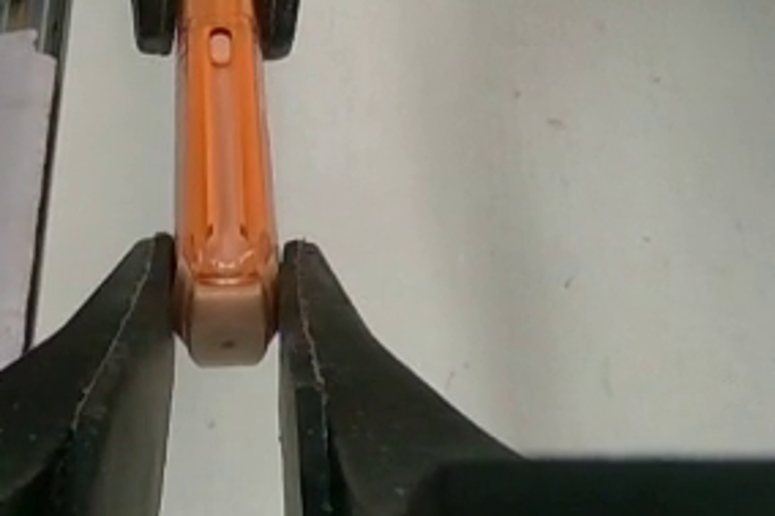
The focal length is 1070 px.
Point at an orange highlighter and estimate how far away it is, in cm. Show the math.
Pixel: (230, 260)
Edge pixels: (178, 125), (266, 125)
Size in the image = 266 - 178 = 88 px
True size: about 1.2 cm
Distance from the camera = focal length * true size / size in the image = 1070 * 1.2 / 88 = 14.6 cm
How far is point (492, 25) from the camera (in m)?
0.45
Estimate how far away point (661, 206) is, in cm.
40.3
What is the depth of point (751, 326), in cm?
37.8
